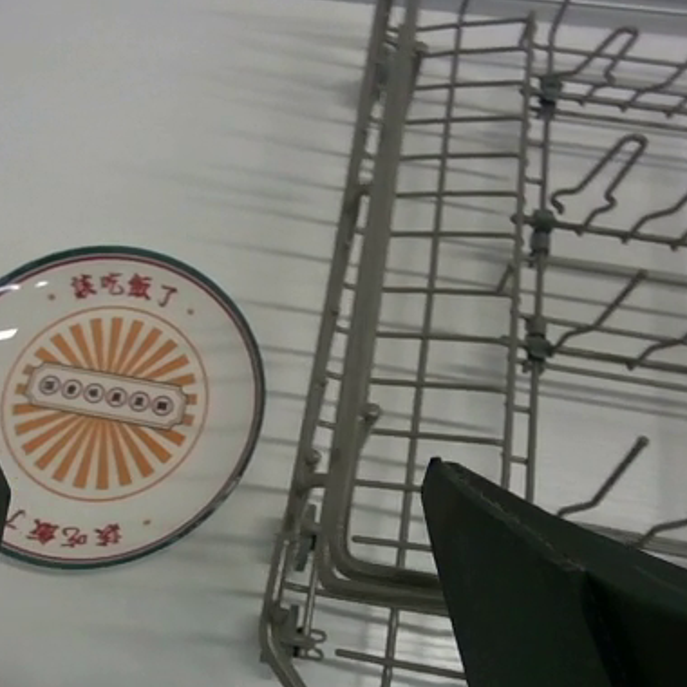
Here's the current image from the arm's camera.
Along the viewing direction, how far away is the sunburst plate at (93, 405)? around 41.9 cm
